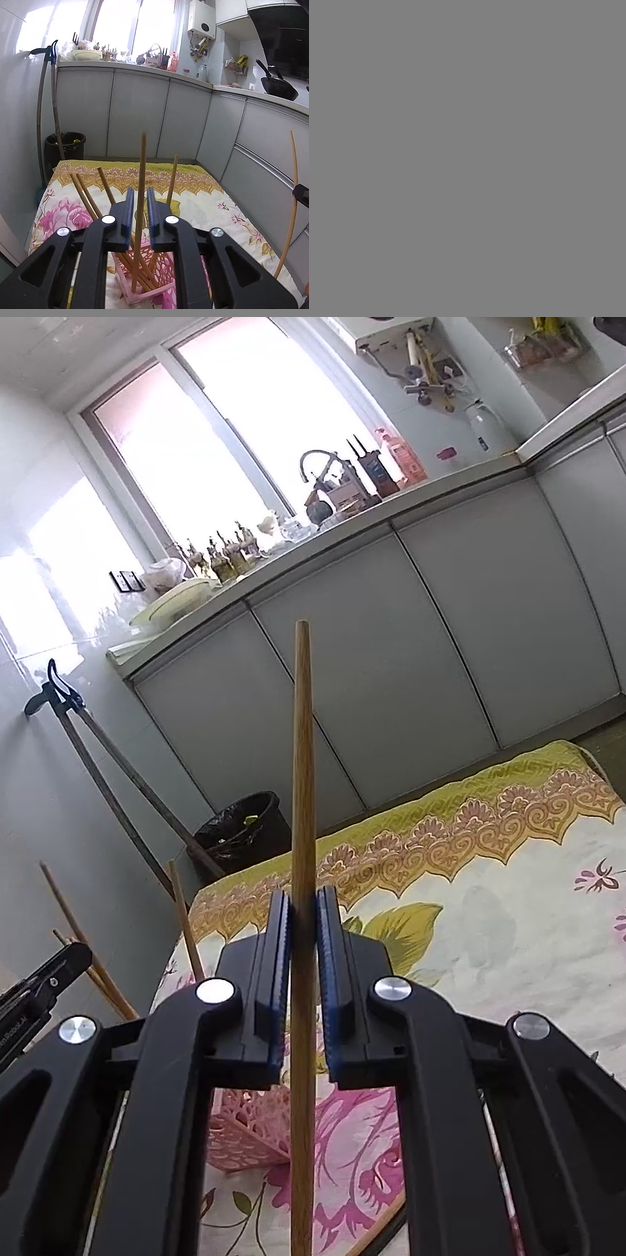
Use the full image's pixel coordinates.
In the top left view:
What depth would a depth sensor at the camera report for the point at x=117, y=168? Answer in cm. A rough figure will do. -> 50 cm
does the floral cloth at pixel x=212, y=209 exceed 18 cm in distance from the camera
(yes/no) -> yes
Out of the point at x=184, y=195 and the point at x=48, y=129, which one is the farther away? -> the point at x=48, y=129
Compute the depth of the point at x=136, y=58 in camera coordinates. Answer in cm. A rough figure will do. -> 136 cm
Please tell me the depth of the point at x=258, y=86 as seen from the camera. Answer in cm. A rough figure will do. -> 110 cm
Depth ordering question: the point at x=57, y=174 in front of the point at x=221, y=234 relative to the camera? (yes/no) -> no
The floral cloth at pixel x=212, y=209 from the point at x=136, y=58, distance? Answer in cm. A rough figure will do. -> 160 cm
